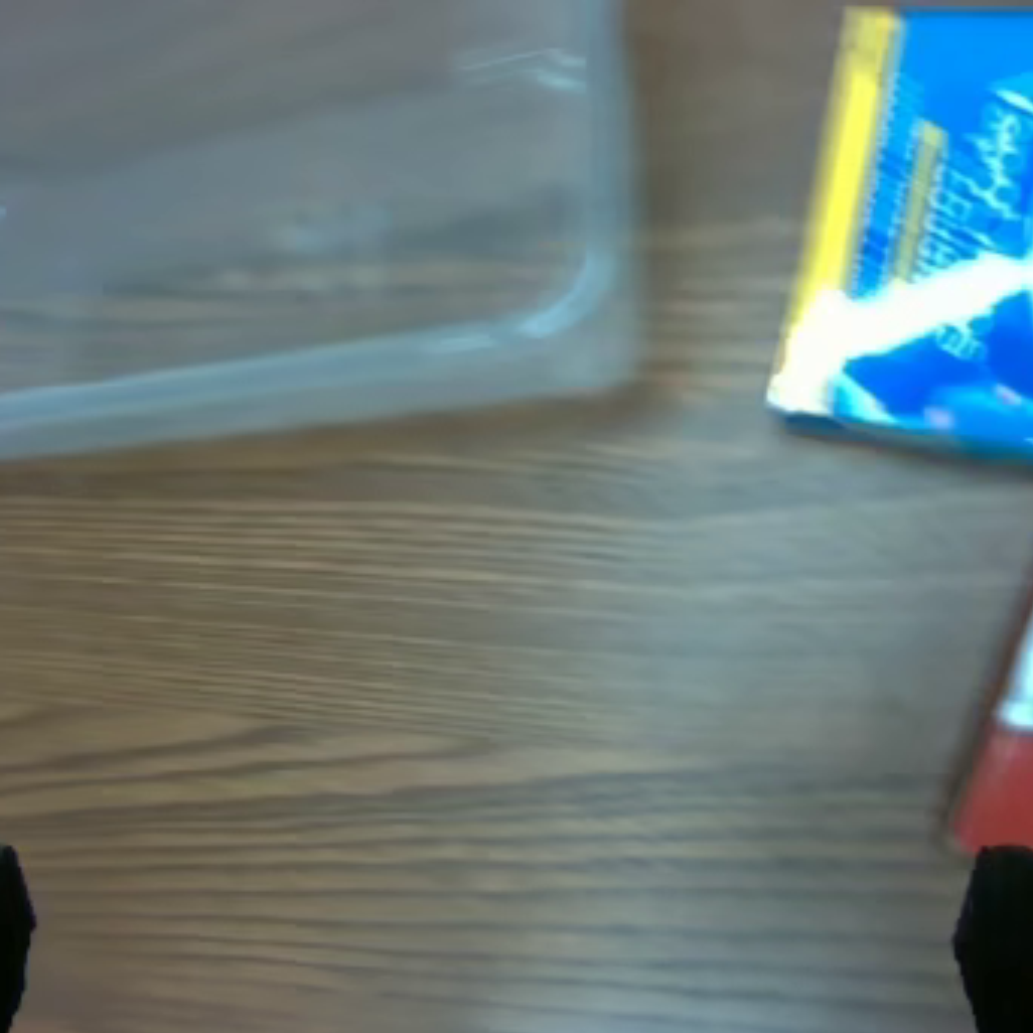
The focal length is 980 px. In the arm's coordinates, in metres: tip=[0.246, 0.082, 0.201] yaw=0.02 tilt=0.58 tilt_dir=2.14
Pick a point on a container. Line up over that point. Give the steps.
Container: pixel (116, 222)
Where the gripper would land: (710, 698)
Offset right in the image ~ -0.228 m
Offset up in the image ~ 0.176 m
Image right, in the arm's axes = (cos(yaw), sin(yaw)) = (cos(0.02), sin(0.02)) = (1.000, 0.020)
Image up, in the arm's axes = (-sin(yaw), cos(yaw)) = (-0.020, 1.000)
Move = offset right * image right + offset up * image up = -0.228 * (1.000, 0.020) + 0.176 * (-0.020, 1.000) = (-0.232, 0.171) m
Target = tip + move = (0.246, 0.082) + (-0.232, 0.171) = (0.014, 0.253) m
Length of the move = sqrt((-0.232)**2 + 0.171**2) = 0.288 m
Lined up before the move (within 0.02 m)? 0.288 >= 0.02, so no
